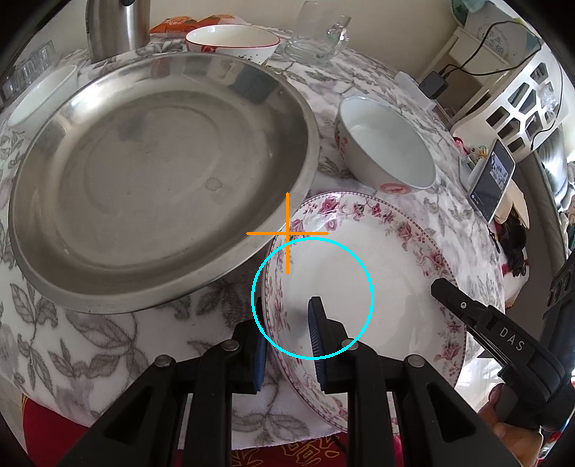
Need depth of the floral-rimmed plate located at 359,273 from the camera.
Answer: The floral-rimmed plate located at 359,273 sits about 16.6 cm away.
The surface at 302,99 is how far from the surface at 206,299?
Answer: That's roughly 16.0 cm.
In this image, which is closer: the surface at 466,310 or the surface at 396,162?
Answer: Going with the surface at 466,310.
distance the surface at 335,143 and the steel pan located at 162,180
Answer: They're about 17.3 cm apart.
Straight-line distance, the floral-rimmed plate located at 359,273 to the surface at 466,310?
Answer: 9.7 cm or so.
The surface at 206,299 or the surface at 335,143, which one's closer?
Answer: The surface at 206,299 is closest.
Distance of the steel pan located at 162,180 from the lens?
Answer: 12.5 cm or so.
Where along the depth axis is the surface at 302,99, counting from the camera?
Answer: Looks like 14.1 cm.
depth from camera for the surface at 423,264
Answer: Roughly 17.8 cm.
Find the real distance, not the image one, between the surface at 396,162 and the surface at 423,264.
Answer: About 11.0 cm.
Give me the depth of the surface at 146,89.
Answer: The depth is 13.4 cm.
